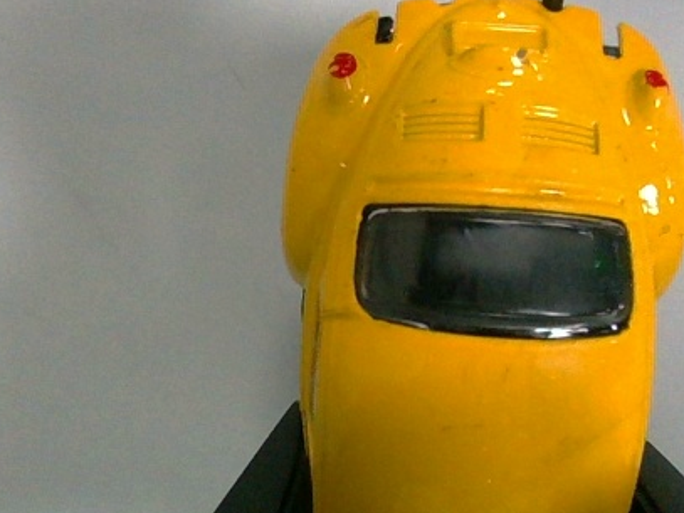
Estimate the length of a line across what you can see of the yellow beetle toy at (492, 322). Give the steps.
True span ≈ 3.8 cm
Endpoints: (303, 322), (656, 322)
Span in pixels = 656 - 303 = 353 px
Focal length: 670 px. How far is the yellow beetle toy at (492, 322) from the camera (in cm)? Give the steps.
Depth = focal length * true span / span in pixels = 670 * 3.8 / 353 = 7.2 cm
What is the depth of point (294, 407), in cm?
8.8
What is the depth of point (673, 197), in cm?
7.6
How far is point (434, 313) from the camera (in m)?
0.067
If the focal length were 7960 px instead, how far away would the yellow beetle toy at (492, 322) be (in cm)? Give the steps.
Depth = focal length * true span / span in pixels = 7960 * 3.8 / 353 = 85.7 cm
